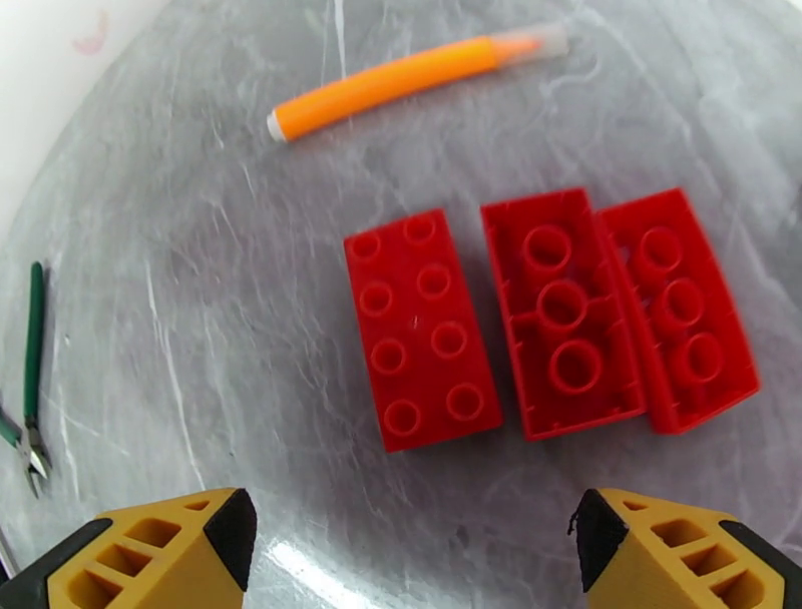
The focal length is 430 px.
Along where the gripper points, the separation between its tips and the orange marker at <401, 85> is 4.7 inches.
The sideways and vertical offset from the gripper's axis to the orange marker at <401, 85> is 0.2 inches to the left and 3.7 inches up.
